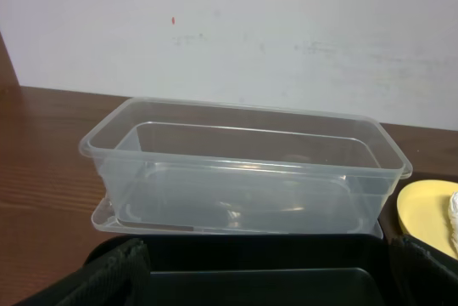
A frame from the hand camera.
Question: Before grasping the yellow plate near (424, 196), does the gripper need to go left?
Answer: no

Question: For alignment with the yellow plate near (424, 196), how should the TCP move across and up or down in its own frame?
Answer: right 0.223 m / down 0.154 m

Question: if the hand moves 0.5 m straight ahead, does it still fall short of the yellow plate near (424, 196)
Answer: no

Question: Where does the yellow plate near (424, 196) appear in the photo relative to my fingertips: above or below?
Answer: above

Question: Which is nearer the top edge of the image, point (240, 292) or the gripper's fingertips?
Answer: the gripper's fingertips

